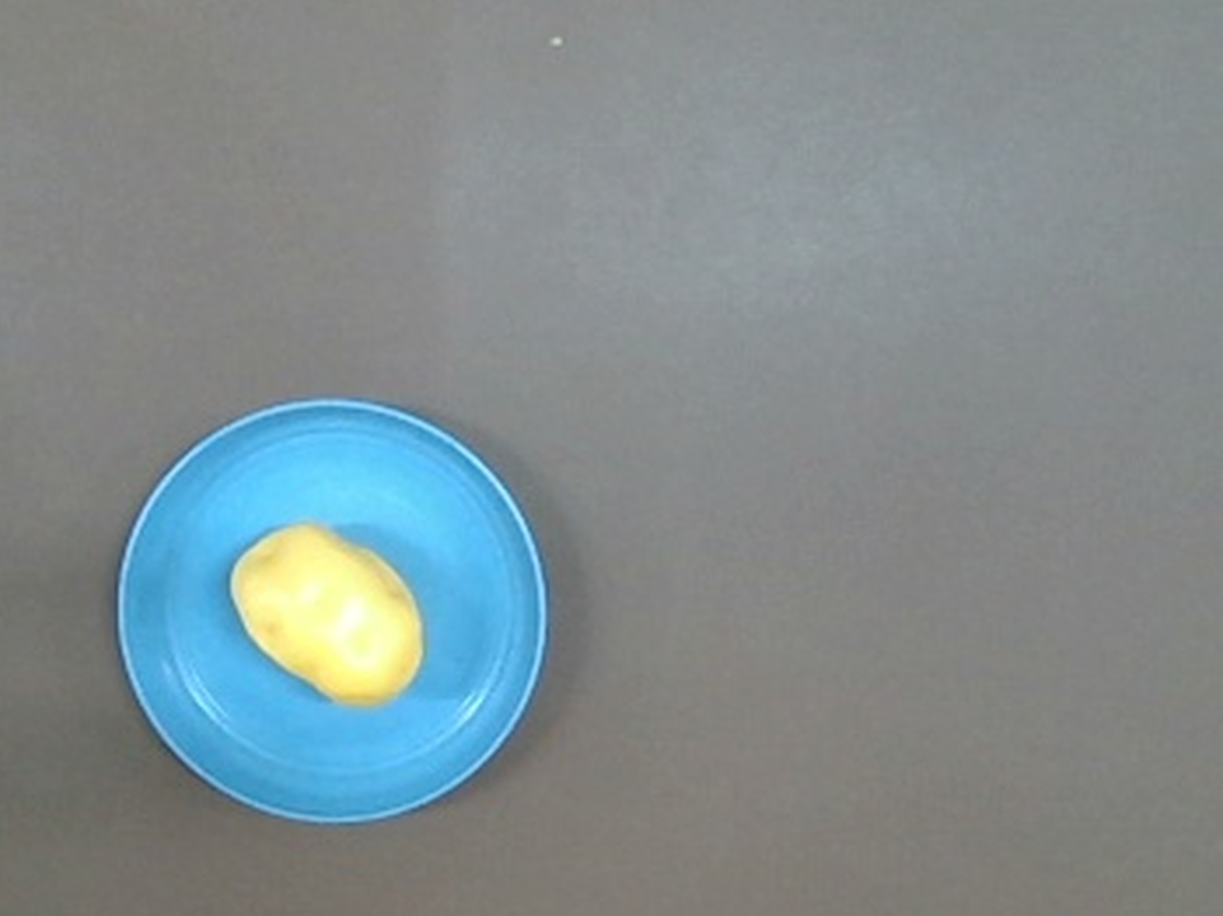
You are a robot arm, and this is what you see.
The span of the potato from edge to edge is 6 cm.
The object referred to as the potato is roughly 9 cm long.
